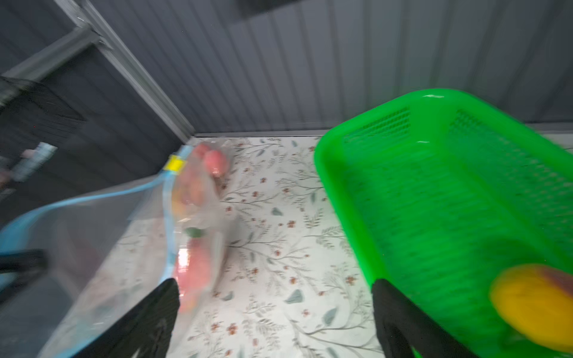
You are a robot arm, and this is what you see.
Looking at the surface at (320, 76) and the surface at (339, 234), the one further back is the surface at (320, 76).
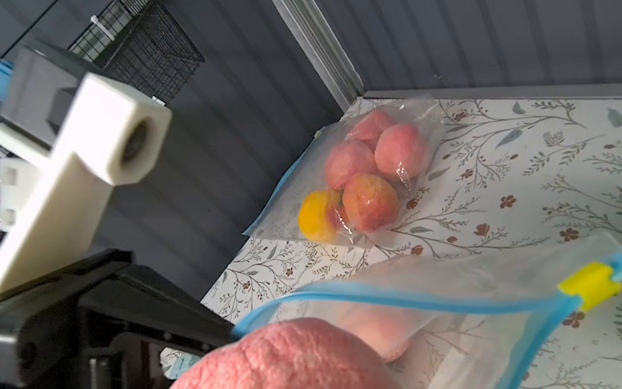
Looking at the surface at (151, 23) and the surface at (72, 66), the one further back is the surface at (151, 23).
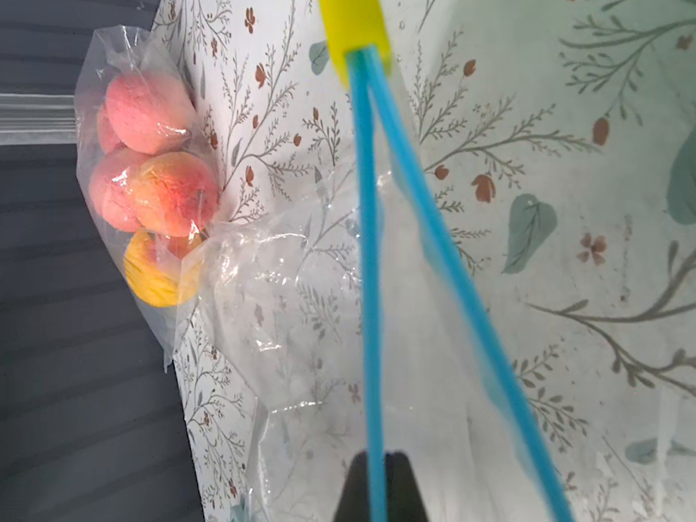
Looking at the surface at (525, 150) and the surface at (623, 5), the one further back is the surface at (525, 150).
